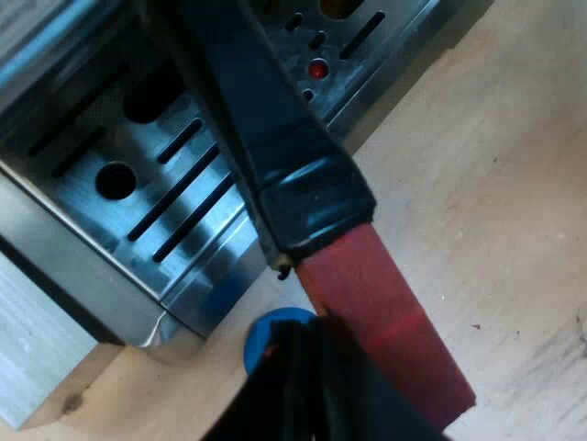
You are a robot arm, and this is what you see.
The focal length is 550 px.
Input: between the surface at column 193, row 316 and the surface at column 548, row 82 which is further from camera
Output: surface at column 548, row 82
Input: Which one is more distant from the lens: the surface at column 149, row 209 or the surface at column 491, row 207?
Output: surface at column 491, row 207
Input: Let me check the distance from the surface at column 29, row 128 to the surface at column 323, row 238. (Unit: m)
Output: 0.20
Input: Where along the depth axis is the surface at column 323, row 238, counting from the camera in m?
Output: 0.12
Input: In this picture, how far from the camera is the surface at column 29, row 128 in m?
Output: 0.26
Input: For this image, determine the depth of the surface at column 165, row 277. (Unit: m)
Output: 0.25
